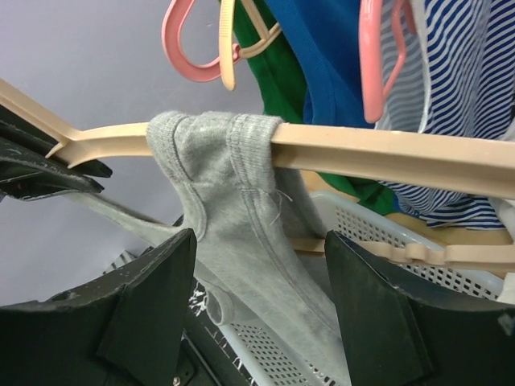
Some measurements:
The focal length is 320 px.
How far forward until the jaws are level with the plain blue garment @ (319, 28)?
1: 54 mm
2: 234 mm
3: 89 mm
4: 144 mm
2: 234 mm
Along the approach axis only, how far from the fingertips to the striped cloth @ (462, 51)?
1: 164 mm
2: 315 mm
1: 164 mm
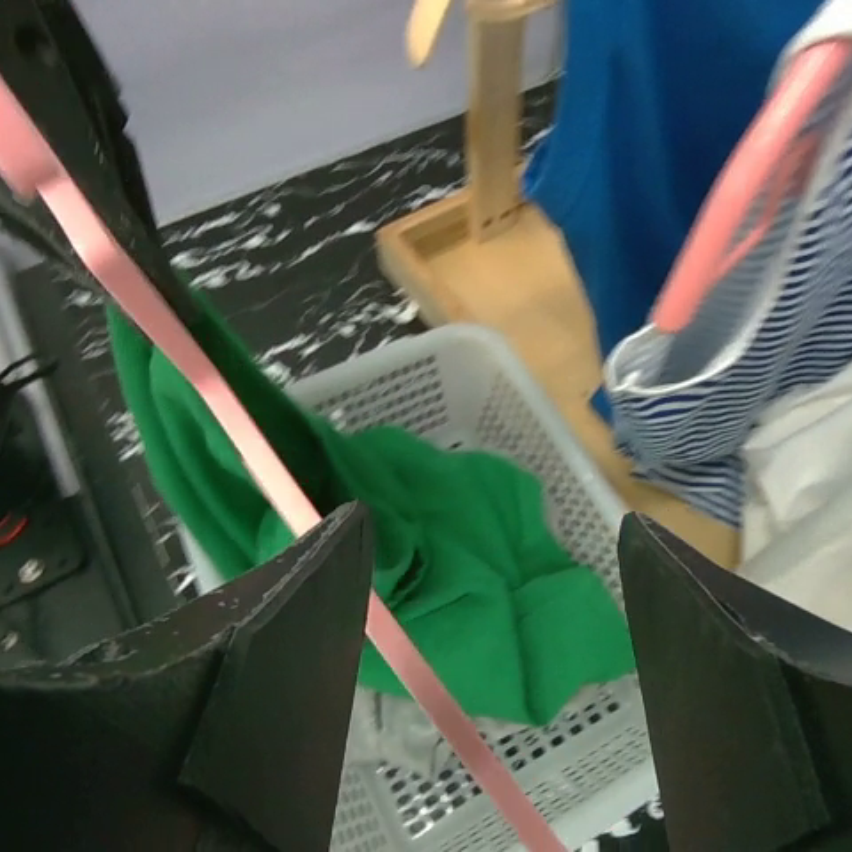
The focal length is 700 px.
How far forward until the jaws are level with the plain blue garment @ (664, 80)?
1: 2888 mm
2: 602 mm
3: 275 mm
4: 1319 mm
3: 275 mm
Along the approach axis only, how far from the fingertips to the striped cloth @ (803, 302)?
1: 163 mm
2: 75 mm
1: 163 mm
